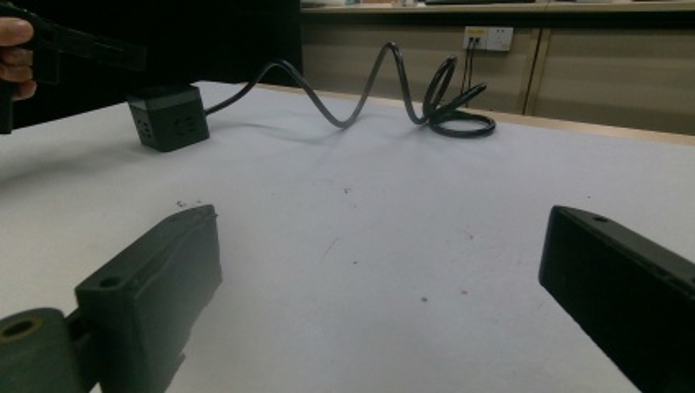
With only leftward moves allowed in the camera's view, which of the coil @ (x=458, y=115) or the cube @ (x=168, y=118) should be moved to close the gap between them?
the coil
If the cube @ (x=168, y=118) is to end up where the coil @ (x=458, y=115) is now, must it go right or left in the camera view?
right
